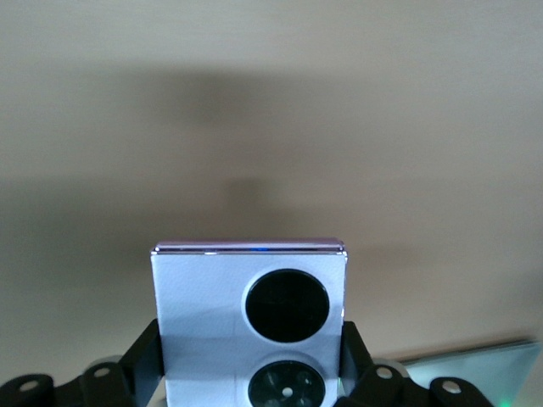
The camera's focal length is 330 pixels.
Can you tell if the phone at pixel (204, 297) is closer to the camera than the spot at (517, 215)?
yes
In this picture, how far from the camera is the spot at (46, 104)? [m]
about 0.201 m
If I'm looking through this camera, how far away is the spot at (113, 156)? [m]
about 0.223 m
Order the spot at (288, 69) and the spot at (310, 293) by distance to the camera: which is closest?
the spot at (310, 293)
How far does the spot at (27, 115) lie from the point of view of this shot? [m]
about 0.202 m
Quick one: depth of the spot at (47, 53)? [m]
about 0.190 m
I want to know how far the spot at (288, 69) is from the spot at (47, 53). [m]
about 0.144 m
